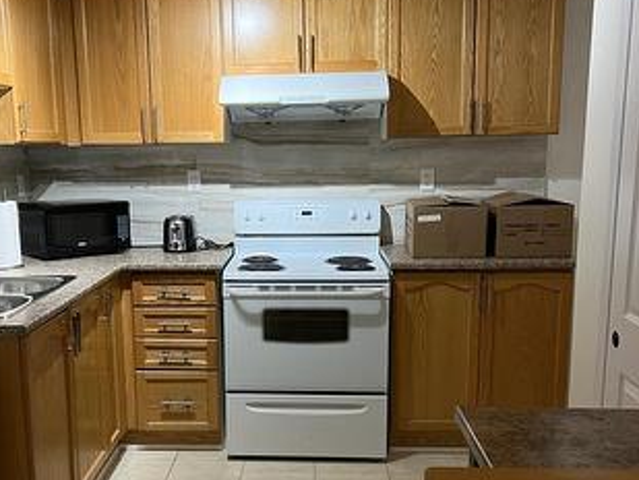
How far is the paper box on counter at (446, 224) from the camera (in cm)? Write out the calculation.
Edge pixels: (405, 227), (488, 227)
Actual size ≈ 38.4 cm
Apparent size = 488 - 405 = 83 px
Focal length ≈ 730 px
Depth = focal length × actual size / apparent size = 730 × 38.4 / 83 = 337.7 cm
